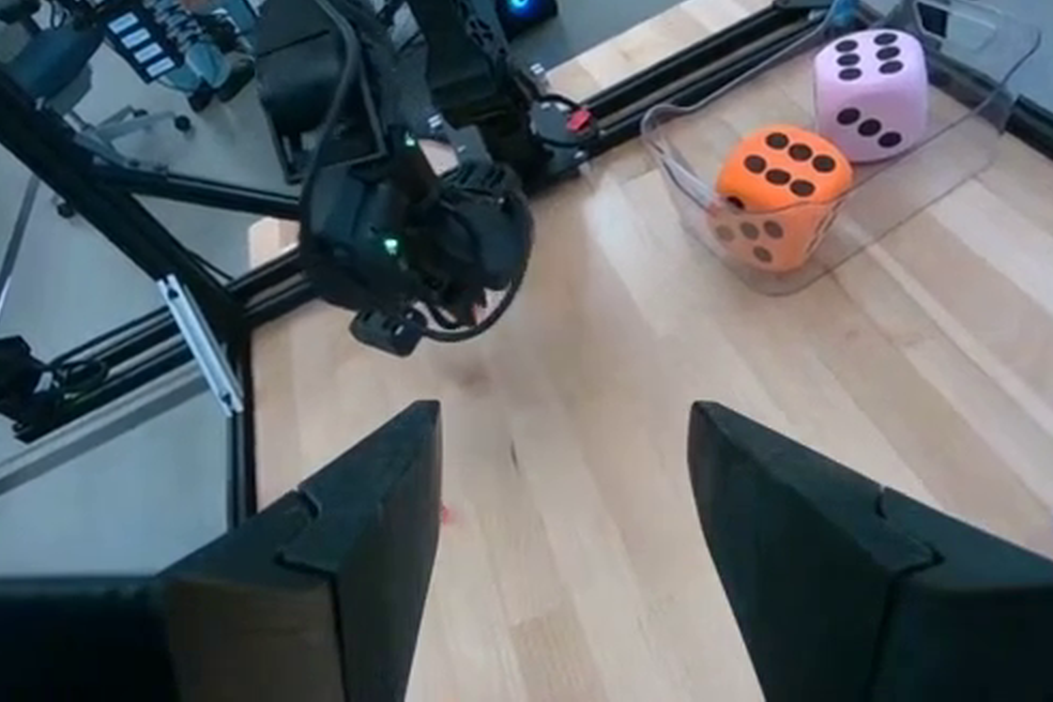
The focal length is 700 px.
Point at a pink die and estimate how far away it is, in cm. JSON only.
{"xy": [870, 67], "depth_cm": 56.0}
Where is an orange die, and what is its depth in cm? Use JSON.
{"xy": [784, 178], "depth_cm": 50.9}
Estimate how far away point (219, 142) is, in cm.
278.9
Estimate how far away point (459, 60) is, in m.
0.62
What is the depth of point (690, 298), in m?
0.58
